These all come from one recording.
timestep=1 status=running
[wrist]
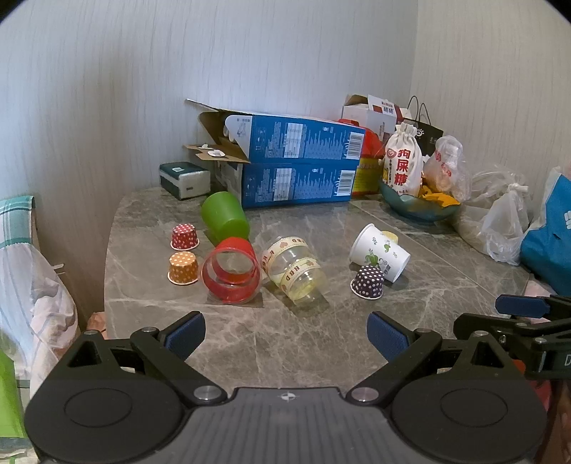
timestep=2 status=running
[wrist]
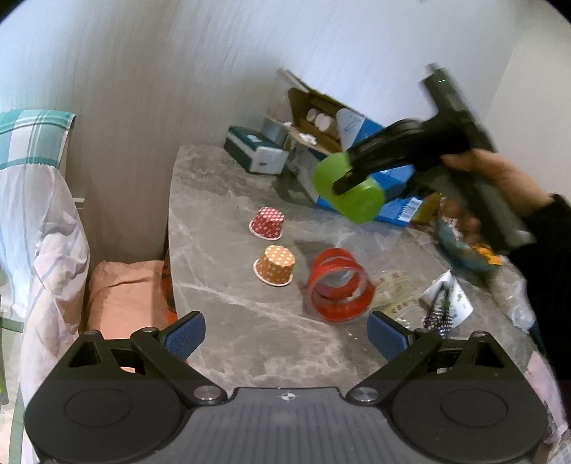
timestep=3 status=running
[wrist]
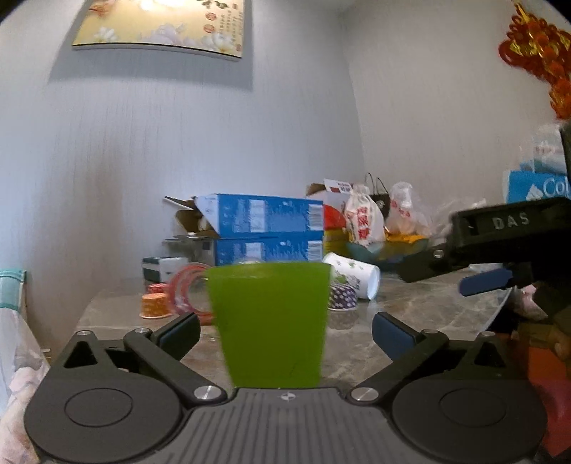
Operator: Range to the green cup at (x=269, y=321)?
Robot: Around 11.6 cm
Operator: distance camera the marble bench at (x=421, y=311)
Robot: Around 29.8 cm
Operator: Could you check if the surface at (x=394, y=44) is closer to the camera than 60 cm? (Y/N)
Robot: N
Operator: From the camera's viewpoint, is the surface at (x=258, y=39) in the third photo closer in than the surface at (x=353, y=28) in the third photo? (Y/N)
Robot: Y
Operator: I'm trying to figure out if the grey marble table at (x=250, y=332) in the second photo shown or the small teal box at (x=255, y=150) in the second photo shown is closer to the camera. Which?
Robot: The grey marble table
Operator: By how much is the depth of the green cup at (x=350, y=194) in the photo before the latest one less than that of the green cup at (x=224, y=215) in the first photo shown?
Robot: 10.3 cm
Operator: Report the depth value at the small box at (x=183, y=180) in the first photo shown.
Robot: Around 56.0 cm
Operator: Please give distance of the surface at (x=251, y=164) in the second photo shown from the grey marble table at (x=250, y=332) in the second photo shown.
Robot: Around 38.3 cm
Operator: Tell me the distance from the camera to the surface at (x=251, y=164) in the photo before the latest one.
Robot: Around 52.4 cm
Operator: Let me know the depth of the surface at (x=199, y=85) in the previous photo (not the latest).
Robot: Around 49.2 cm
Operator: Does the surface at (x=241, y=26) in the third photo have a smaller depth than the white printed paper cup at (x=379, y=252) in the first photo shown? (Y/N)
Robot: N
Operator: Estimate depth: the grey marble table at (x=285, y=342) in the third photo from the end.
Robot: Around 27.3 cm
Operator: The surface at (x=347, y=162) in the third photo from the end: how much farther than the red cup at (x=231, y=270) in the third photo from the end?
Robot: Around 31.8 cm
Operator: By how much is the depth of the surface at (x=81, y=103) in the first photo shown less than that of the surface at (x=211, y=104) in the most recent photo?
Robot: 36.3 cm
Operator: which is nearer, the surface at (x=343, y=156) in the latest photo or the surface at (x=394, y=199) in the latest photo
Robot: The surface at (x=394, y=199) in the latest photo
